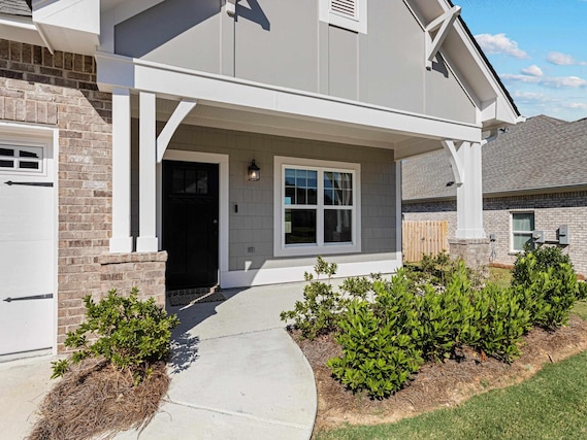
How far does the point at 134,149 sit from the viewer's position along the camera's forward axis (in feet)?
18.0

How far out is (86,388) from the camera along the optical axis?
9.33ft

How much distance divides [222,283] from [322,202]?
9.51 feet

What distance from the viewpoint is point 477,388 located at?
3.24m

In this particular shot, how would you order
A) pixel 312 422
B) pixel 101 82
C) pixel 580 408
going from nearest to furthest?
pixel 312 422, pixel 580 408, pixel 101 82

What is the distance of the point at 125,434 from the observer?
2.40 m

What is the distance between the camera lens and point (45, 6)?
3.24 meters

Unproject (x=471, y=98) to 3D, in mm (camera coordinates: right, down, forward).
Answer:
(3689, -2514, 6634)

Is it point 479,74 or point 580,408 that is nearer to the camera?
point 580,408

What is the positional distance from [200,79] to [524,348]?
538 centimetres

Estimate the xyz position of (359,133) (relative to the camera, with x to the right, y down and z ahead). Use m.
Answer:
(1.48, -1.94, 7.20)

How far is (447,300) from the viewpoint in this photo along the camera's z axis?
3466 millimetres

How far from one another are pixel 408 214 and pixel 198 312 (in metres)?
14.6

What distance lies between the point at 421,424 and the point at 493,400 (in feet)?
3.05

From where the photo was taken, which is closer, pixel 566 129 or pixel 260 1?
pixel 260 1

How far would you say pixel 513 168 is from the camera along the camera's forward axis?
12.8 metres

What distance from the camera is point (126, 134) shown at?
384 cm

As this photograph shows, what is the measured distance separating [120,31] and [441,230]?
445 inches

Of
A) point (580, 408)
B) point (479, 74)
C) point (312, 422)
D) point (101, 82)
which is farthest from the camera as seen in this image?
point (479, 74)

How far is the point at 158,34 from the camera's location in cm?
405

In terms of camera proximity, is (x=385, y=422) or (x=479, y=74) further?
(x=479, y=74)

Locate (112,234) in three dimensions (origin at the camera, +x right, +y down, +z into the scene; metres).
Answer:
(-2.10, 0.17, 3.75)

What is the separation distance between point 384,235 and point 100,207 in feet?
20.8
